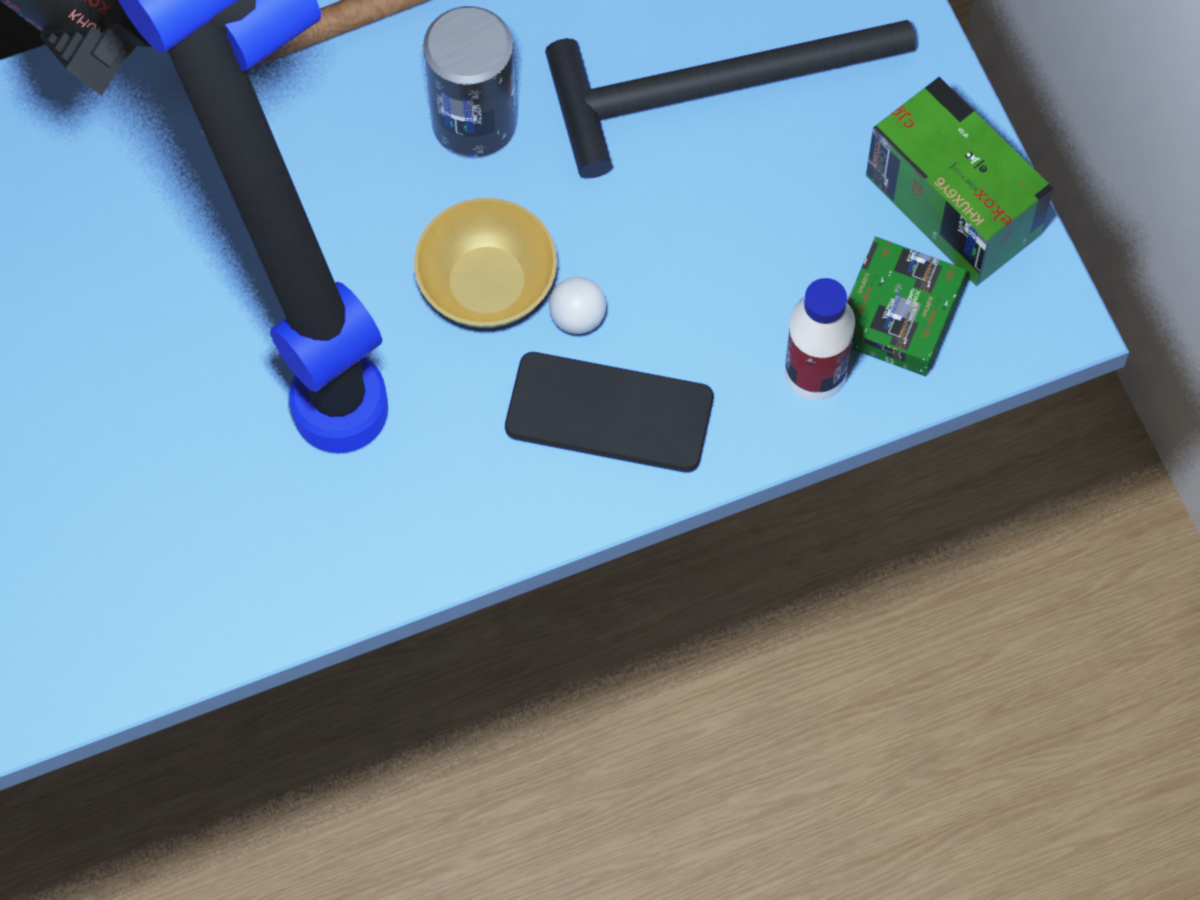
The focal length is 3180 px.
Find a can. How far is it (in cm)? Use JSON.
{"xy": [471, 81], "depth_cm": 232.7}
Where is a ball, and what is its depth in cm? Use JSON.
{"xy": [577, 305], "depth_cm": 234.2}
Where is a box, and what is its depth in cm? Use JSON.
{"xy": [903, 304], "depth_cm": 235.5}
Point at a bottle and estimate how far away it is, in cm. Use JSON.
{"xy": [819, 341], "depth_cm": 226.7}
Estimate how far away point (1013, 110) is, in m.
3.048
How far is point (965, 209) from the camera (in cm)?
232.9
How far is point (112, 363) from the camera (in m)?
2.370
